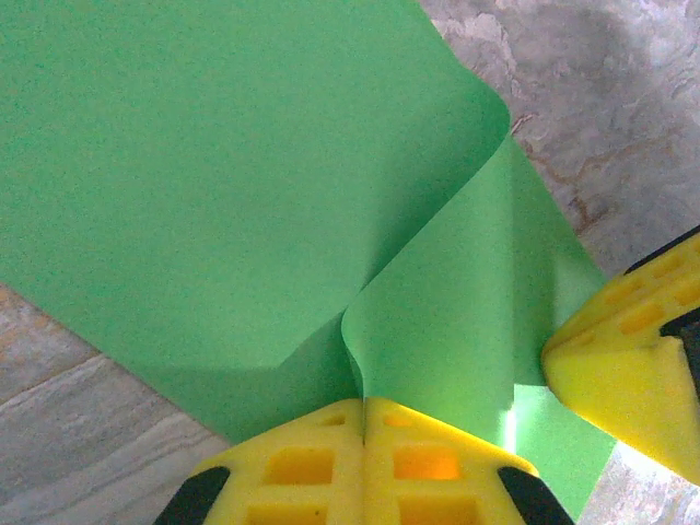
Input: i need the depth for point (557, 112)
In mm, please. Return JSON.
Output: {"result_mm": 123}
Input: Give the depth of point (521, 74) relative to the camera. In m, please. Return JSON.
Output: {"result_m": 0.116}
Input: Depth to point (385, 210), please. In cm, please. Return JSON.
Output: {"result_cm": 9.8}
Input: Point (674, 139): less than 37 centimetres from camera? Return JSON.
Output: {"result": true}
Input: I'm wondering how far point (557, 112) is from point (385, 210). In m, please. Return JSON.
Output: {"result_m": 0.065}
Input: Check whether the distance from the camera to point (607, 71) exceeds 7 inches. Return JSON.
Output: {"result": false}
